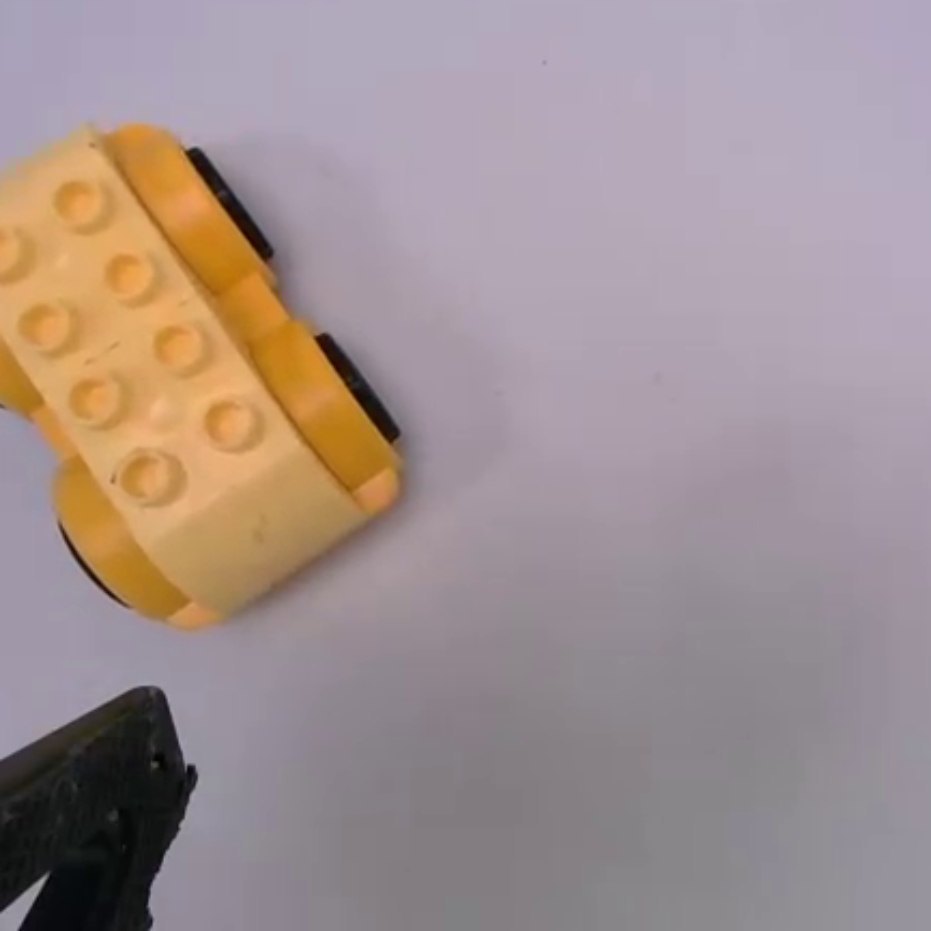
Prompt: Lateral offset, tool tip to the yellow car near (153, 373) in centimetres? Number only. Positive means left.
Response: 7.5

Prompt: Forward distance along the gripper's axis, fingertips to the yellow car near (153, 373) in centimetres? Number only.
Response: 6.2

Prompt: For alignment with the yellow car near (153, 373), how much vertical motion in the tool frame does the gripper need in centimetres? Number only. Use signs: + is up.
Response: 1.8

